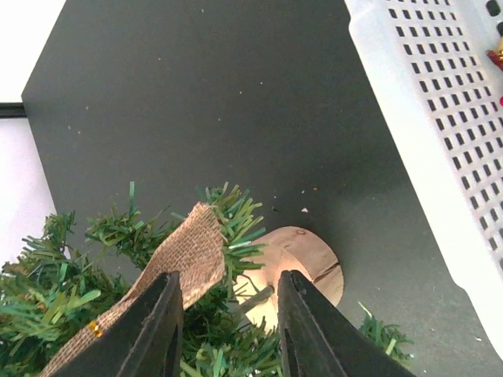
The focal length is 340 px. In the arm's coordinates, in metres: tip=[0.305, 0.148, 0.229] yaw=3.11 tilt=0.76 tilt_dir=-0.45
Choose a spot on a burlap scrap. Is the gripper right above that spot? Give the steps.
Burlap scrap: pixel (192, 252)
Spot straight below the gripper: (420, 174)
Offset right in the image ≈ -0.038 m
Offset up in the image ≈ -0.007 m
Image right, in the arm's axes = (cos(yaw), sin(yaw)) = (cos(3.11), sin(3.11)) = (-1.000, 0.032)
Image up, in the arm's axes = (-sin(yaw), cos(yaw)) = (-0.032, -1.000)
Move = offset right × image right + offset up × image up = -0.038 × (-1.000, 0.032) + (-0.007) × (-0.032, -1.000) = (0.038, 0.006) m
New position = tip + move = (0.305, 0.148) + (0.038, 0.006) = (0.343, 0.154) m
Distance to move = √(0.038² + 0.006²) = 0.038 m
Lined up (within 0.02 m)? 0.038 ≥ 0.02, so no
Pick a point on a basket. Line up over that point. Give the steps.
Basket: pixel (426, 23)
Spot straight below the gripper: (420, 174)
Offset right in the image ≈ 0.009 m
Offset up in the image ≈ 0.096 m
Image right, in the arm's axes = (cos(yaw), sin(yaw)) = (cos(3.11), sin(3.11)) = (-1.000, 0.032)
Image up, in the arm's axes = (-sin(yaw), cos(yaw)) = (-0.032, -1.000)
Move = offset right × image right + offset up × image up = 0.009 × (-1.000, 0.032) + 0.096 × (-0.032, -1.000) = (-0.012, -0.096) m
New position = tip + move = (0.305, 0.148) + (-0.012, -0.096) = (0.293, 0.052) m
Distance to move = √((-0.012)² + (-0.096)²) = 0.097 m
Lined up to begin with (within 0.02 m)? 0.097 ≥ 0.02, so no
